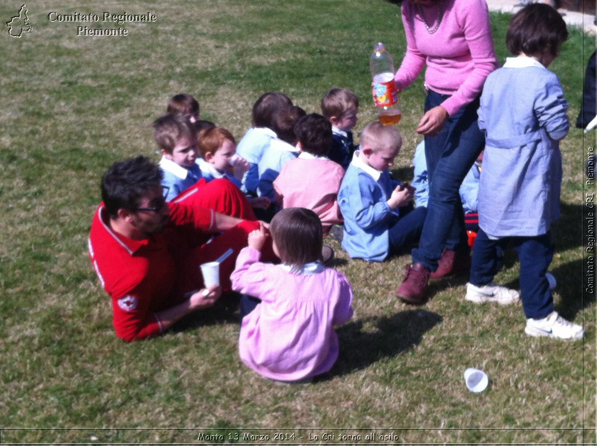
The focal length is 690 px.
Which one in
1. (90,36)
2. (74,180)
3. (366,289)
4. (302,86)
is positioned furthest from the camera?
(90,36)

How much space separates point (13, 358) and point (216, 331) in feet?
3.95

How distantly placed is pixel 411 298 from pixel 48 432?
7.81 ft

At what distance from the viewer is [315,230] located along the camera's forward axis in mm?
3645

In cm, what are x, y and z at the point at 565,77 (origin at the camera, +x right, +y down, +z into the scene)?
(389, -213, 1005)

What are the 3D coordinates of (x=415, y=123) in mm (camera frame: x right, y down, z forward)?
(1435, -1217, 8461)

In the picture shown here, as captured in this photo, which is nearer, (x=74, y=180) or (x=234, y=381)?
(x=234, y=381)

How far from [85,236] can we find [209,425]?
2.67 metres

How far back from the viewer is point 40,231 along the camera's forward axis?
5.77 meters

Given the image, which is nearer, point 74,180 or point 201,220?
point 201,220

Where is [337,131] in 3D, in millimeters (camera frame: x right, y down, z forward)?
(373, -863, 6535)

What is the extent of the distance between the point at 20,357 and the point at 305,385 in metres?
1.70

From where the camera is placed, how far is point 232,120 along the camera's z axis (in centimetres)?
882

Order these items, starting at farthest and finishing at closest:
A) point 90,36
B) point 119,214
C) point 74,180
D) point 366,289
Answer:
point 90,36
point 74,180
point 366,289
point 119,214

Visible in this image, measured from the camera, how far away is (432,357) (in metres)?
4.12

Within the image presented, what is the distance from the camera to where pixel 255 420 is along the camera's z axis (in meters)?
3.61

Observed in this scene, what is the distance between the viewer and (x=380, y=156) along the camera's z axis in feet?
16.9

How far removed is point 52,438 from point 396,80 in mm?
3033

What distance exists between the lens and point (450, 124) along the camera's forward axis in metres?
4.35

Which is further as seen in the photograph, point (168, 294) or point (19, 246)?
point (19, 246)

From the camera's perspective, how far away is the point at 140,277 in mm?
3861

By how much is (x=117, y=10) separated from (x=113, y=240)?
12809 mm

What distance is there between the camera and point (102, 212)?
395cm
